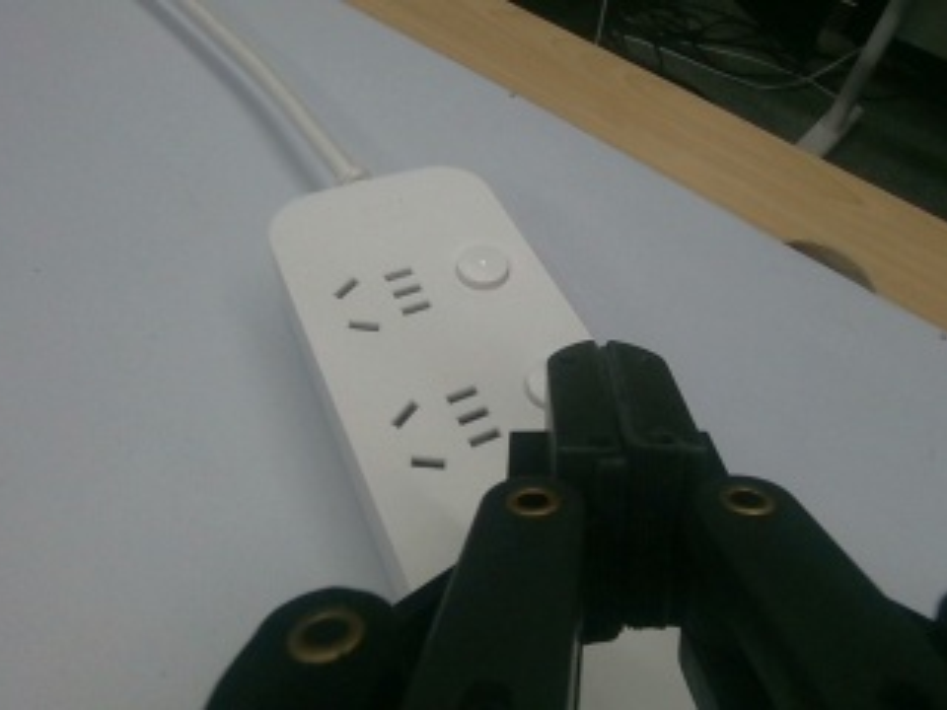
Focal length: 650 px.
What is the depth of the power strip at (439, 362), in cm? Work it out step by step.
Actual size ~ 6.5 cm
Edges: (333, 402), (572, 313)
Size in pixels = sqrt((572 - 333)**2 + (402 - 313)**2) = 255 px
Distance from the camera = focal length * actual size / size in pixels = 650 * 6.5 / 255 = 16.6 cm
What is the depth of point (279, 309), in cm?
19.9
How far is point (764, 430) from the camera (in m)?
0.198
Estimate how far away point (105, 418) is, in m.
0.172
